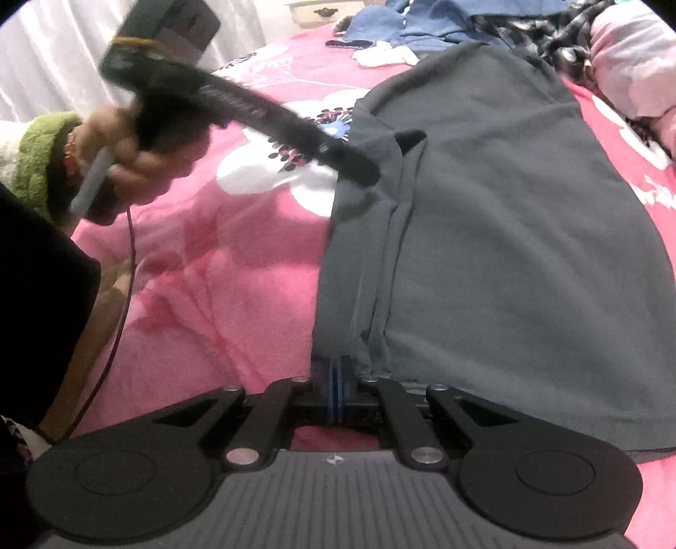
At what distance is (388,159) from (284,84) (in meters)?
0.315

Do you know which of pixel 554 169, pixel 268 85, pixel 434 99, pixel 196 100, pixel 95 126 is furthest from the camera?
pixel 268 85

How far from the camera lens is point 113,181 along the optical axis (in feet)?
0.565

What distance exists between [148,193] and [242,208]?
0.089 metres

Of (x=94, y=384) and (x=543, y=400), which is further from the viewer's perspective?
(x=94, y=384)

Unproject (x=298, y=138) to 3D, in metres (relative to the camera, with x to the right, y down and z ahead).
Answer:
(-0.021, -0.085, 0.160)

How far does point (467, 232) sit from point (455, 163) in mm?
71

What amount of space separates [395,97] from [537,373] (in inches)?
12.05

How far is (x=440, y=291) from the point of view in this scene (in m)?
0.175

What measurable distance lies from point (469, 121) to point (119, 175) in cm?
29.8

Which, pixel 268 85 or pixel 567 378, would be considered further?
pixel 268 85

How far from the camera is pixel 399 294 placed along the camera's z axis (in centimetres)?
18.0

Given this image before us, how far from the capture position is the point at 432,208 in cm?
20.6

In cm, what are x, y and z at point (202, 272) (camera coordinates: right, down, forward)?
(-10.7, -1.6, 23.4)

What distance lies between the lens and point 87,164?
0.177 metres

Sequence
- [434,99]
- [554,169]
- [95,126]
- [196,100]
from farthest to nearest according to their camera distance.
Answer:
[434,99], [554,169], [95,126], [196,100]

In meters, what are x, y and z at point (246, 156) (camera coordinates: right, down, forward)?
(-0.099, -0.149, 0.311)

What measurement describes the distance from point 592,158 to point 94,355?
0.494 meters

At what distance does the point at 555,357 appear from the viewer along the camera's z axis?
0.137 meters

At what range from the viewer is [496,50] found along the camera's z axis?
28.4 cm

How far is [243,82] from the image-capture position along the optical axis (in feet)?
1.481

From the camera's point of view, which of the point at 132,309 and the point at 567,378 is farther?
the point at 132,309

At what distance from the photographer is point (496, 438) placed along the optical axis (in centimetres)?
5.9
